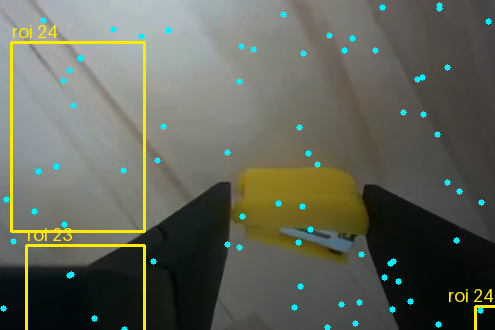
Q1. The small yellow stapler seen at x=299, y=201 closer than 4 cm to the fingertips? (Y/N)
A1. Y.

